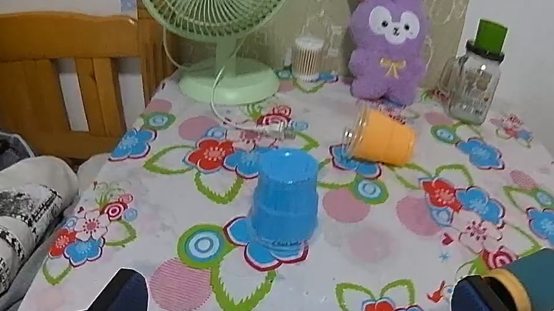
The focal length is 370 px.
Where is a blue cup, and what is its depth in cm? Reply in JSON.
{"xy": [283, 199], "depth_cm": 32.2}
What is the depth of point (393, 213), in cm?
40.9
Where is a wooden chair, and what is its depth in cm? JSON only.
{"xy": [54, 73], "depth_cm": 68.4}
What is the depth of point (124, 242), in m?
0.335
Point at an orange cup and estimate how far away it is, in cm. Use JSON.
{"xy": [380, 139], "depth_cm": 44.8}
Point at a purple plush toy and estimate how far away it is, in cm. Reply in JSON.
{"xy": [385, 43], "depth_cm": 58.9}
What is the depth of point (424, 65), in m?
0.677
